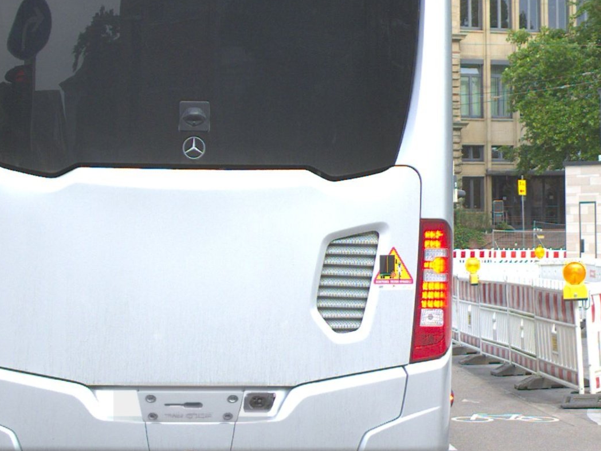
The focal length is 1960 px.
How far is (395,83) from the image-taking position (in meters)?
9.23

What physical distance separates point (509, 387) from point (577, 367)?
1.57 meters

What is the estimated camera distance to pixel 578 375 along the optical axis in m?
18.5

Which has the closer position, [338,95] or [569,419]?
[338,95]

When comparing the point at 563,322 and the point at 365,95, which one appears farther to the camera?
the point at 563,322

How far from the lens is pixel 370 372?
922 cm

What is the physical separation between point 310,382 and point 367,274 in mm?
575

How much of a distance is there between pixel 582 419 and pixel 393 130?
25.4 ft

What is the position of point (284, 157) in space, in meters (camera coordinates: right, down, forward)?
(-0.07, -0.32, 9.17)

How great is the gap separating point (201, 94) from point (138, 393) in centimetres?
142

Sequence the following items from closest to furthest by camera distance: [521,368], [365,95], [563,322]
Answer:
[365,95]
[563,322]
[521,368]

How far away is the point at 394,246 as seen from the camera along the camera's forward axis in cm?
923

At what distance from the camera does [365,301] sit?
9.21 m

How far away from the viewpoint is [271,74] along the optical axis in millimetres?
9147

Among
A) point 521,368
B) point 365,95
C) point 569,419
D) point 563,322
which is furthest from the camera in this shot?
point 521,368

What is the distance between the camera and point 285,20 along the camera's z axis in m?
9.15

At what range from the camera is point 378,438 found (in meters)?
9.17

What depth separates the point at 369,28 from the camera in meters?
9.24

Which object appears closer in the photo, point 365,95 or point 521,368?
point 365,95

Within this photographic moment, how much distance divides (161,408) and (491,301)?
15783mm

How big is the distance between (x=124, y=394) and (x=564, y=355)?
1058 centimetres

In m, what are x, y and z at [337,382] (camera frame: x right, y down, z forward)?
(0.17, 0.73, 9.17)

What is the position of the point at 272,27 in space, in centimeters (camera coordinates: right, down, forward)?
(-13, -92, 916)
